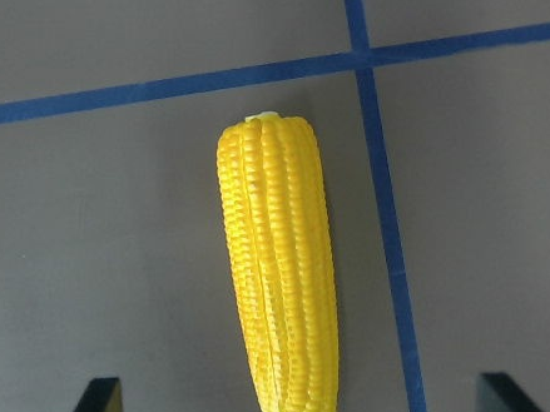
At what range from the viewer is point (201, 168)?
301mm

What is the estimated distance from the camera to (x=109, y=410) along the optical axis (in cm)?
13.4

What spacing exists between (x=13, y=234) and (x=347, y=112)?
18.4 centimetres

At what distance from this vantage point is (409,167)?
318 millimetres

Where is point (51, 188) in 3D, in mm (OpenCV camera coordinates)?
(-113, -9, 290)

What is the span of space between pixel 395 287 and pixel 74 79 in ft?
0.66

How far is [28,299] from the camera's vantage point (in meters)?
0.29

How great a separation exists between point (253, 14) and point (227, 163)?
85 mm

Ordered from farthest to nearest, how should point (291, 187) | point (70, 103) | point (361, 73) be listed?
point (361, 73) → point (70, 103) → point (291, 187)

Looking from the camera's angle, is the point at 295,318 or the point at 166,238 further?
the point at 166,238

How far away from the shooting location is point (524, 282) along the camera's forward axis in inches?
13.13

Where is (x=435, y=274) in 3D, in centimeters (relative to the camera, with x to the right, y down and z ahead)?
(8.8, 3.8, 32.5)

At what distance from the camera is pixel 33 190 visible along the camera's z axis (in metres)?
0.29

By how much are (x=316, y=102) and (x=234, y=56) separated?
49 mm

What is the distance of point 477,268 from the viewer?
0.33m

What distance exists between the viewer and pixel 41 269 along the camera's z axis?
29.3 centimetres

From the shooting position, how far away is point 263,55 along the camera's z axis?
0.30m

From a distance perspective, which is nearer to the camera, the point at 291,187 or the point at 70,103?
the point at 291,187

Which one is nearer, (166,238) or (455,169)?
(166,238)

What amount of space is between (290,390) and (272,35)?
0.18 meters

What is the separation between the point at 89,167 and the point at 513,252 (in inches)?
9.26

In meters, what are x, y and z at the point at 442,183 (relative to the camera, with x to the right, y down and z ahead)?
(0.092, -0.013, 0.321)

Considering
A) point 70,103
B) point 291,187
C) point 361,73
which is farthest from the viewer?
point 361,73
